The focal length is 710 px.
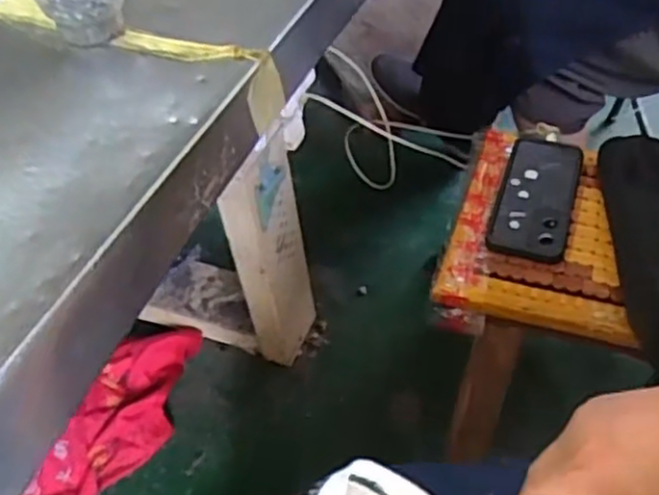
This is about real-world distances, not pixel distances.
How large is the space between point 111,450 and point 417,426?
0.442 m

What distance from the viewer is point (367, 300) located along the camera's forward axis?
125.6 cm

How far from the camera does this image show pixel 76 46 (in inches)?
21.32

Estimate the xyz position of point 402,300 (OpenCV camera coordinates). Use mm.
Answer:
(136, 94, 1268)

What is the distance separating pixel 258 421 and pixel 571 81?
2.256 ft

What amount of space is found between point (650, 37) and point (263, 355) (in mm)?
741

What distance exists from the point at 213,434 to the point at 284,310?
23.1 cm

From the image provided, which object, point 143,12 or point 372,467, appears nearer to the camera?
point 372,467

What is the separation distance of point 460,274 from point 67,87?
1.214 ft

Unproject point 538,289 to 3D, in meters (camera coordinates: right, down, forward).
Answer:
(0.201, 0.041, 0.662)

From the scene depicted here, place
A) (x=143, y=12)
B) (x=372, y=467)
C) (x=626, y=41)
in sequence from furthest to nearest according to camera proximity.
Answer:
(x=626, y=41), (x=143, y=12), (x=372, y=467)

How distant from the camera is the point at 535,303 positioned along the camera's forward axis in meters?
0.655

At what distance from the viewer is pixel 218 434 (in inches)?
44.41

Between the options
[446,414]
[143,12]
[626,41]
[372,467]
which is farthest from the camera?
[446,414]

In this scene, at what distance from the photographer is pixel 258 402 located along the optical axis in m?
1.157

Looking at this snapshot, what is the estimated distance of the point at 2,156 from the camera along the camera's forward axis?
474 millimetres

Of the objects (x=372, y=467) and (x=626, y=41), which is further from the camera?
(x=626, y=41)

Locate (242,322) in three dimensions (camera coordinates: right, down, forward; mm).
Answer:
(-119, 109, 1121)

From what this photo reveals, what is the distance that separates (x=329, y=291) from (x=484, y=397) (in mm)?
467

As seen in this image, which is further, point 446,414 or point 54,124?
point 446,414

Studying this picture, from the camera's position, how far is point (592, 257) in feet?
2.224

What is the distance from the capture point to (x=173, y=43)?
1.755 feet

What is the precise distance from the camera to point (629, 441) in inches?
15.05
